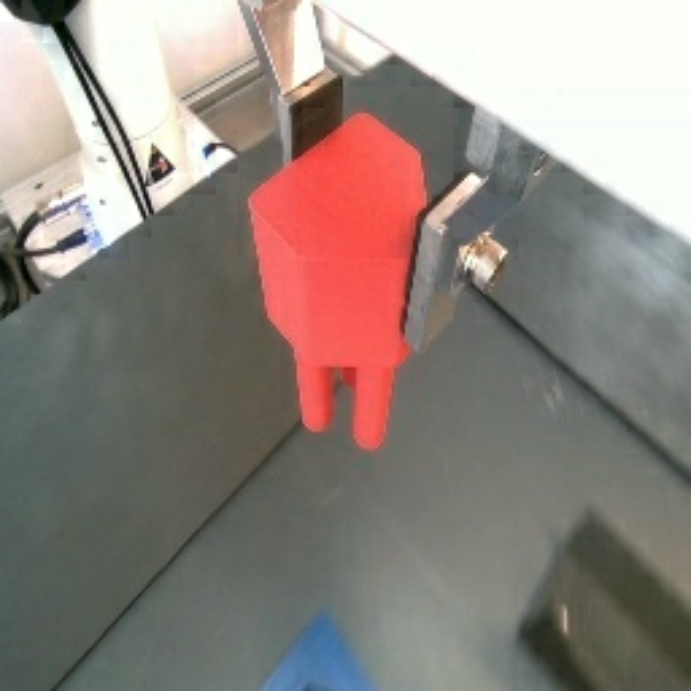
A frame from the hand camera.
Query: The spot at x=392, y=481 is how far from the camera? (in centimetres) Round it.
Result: The camera is 43 centimetres from the spot at x=392, y=481.
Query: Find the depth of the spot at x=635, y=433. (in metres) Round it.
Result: Approximately 0.46 metres.
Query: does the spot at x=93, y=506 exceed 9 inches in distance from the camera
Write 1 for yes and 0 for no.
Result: 1
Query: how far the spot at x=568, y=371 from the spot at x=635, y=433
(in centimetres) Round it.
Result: Straight line: 8 centimetres.
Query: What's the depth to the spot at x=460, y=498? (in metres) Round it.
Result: It's about 0.43 metres away.
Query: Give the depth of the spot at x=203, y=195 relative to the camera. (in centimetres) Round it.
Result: Close to 39 centimetres.
